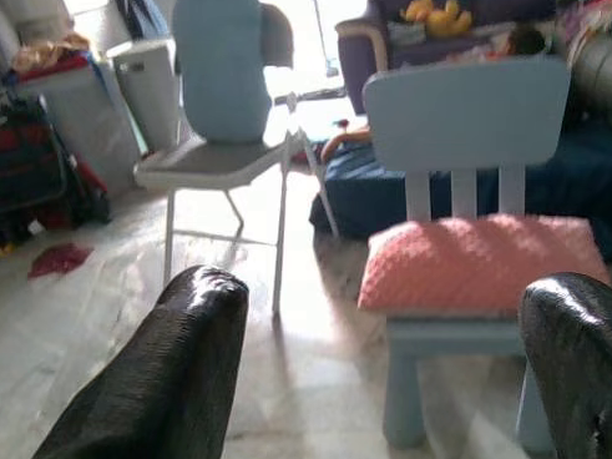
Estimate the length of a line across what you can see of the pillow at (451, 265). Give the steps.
Actual size ≈ 39.7 cm
Endpoints: (367, 265), (603, 265)
Size in pixels = 603 - 367 = 236 px
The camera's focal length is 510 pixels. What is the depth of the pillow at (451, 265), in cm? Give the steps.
Depth = focal length · actual size / size in pixels = 510 · 39.7 / 236 = 85.8 cm
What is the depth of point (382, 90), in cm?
90.8
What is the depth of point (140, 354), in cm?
6.9
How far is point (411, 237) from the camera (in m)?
0.933
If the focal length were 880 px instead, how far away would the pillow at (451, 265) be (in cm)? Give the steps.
Depth = focal length · actual size / size in pixels = 880 · 39.7 / 236 = 148.0 cm
